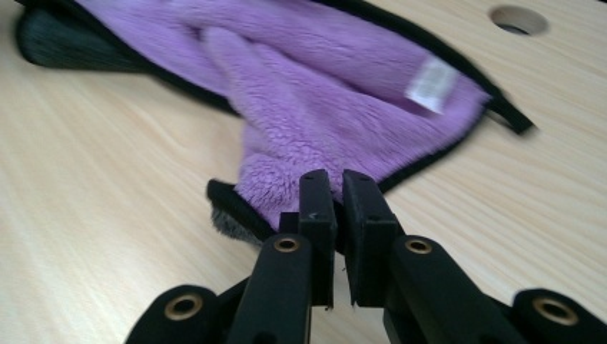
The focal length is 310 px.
Distance of the white tag from the lens? Answer in a sentence.
Relative to the camera, the white tag sits at a depth of 18.4cm.

Would you mind estimating how wide the white tag is? Answer in a sentence.
From the image, the width of the white tag is estimated at 2.3cm.

